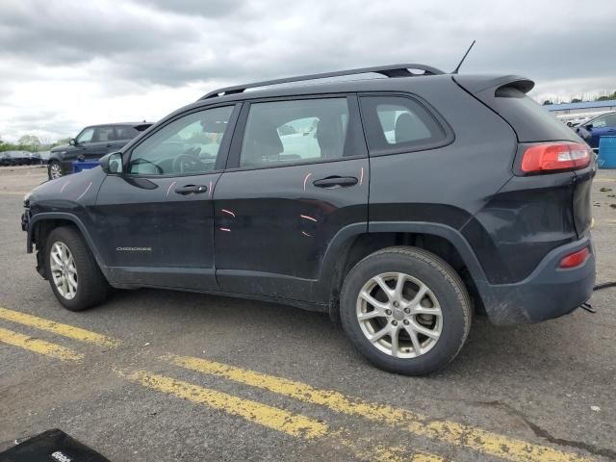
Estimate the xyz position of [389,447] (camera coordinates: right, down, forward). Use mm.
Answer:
(372, 988, 2375)

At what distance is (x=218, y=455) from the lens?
2.37 m

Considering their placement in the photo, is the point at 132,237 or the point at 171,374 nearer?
the point at 171,374

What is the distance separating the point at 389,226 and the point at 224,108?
1.54 m

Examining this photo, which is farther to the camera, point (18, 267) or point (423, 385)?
point (18, 267)

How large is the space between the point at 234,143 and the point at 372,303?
4.72 feet

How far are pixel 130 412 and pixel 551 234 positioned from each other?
241cm

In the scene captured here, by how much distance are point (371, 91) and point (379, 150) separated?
39 cm

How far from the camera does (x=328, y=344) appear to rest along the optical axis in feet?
11.6

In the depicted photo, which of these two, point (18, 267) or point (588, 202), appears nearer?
point (588, 202)

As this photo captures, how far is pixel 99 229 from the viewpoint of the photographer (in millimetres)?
4062

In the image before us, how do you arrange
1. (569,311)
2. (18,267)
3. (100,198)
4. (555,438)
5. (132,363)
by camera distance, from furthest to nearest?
(18,267) > (100,198) > (132,363) > (569,311) > (555,438)

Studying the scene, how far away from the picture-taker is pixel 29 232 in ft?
15.1

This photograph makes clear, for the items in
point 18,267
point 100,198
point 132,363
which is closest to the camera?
point 132,363

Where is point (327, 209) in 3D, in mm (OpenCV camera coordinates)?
(117, -128, 3070)

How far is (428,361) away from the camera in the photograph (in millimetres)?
2906

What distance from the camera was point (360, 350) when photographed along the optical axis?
312 cm

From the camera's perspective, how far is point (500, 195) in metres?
2.67

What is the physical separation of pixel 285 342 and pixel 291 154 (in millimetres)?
1287

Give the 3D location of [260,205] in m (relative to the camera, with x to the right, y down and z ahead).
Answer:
(-0.30, -0.16, 3.30)

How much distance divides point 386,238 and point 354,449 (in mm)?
1229

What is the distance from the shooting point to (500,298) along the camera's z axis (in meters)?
2.76

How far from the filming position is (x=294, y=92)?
3424mm
